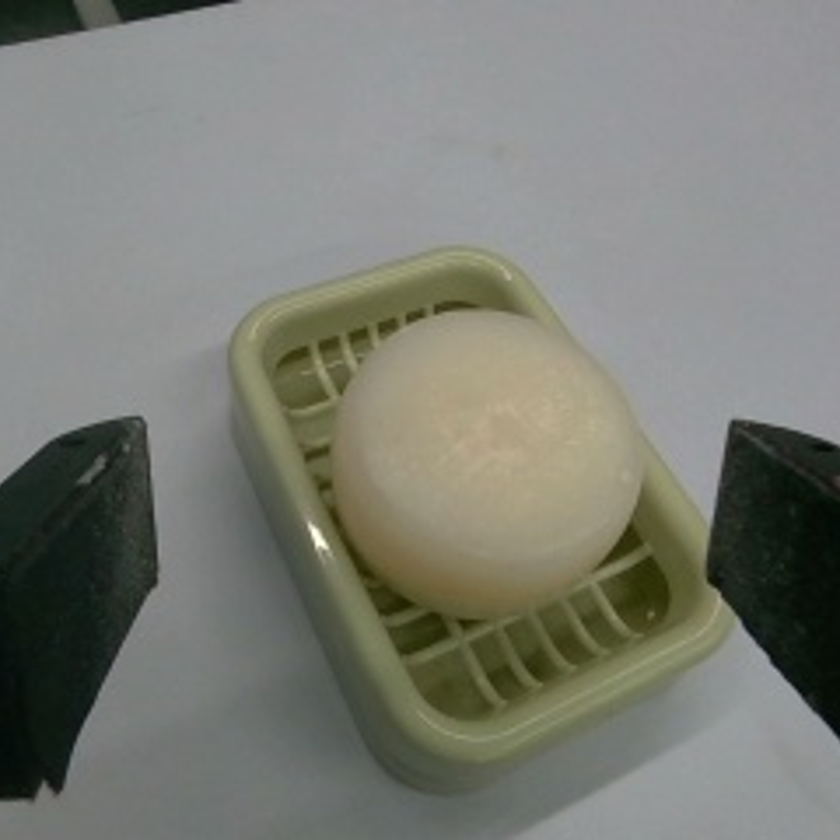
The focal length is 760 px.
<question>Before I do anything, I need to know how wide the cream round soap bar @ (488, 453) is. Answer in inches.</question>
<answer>Roughly 2.5 inches.</answer>
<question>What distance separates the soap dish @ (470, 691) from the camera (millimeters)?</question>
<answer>Roughly 159 millimeters.</answer>
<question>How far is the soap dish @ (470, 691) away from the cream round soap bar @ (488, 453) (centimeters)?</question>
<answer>Roughly 5.0 centimeters.</answer>
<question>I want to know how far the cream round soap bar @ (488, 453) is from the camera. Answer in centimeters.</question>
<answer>Roughly 15.3 centimeters.</answer>
